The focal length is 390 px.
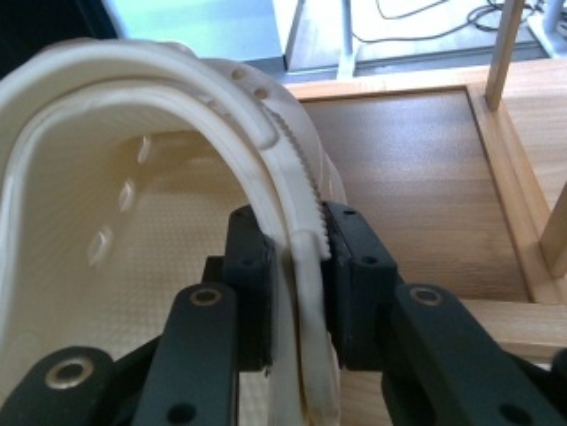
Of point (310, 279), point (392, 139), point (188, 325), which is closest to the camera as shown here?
point (188, 325)

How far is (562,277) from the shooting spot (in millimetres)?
180

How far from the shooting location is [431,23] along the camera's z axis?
171.2 cm

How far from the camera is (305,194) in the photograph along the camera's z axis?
88 millimetres

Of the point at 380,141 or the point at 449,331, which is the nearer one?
the point at 449,331

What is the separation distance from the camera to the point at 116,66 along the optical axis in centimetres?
9.0

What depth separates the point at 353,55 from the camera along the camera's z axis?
1.588 meters

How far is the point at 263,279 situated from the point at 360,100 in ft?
0.892

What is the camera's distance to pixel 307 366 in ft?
0.266

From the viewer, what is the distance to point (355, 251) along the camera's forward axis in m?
0.080

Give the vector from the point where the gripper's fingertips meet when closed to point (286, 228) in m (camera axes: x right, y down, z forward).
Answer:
(-0.001, -0.003, -0.025)

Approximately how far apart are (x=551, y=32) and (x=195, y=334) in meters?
1.830

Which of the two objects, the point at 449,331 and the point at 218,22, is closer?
the point at 449,331

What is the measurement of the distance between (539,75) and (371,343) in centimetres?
31.6

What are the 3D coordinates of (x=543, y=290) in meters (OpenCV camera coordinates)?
(0.115, 0.034, 0.178)

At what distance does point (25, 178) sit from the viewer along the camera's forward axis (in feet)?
0.340

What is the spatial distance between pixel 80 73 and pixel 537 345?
191 millimetres

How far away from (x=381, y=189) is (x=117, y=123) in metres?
0.171

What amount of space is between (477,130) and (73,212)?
0.821 ft

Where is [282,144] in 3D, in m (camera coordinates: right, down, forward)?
(0.000, -0.015, 0.088)

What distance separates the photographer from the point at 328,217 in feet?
0.324

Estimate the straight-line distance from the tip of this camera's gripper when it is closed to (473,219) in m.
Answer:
0.145

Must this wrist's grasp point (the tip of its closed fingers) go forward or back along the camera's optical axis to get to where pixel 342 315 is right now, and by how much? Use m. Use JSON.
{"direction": "back", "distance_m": 0.034}

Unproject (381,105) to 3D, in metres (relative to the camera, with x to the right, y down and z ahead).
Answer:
(0.076, -0.084, 0.306)

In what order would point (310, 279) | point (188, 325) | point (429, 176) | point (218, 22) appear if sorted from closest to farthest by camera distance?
point (188, 325)
point (310, 279)
point (429, 176)
point (218, 22)

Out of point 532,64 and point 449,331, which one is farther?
point 532,64

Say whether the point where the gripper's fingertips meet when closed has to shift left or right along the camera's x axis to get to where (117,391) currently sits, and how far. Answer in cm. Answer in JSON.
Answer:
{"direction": "left", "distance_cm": 2.7}
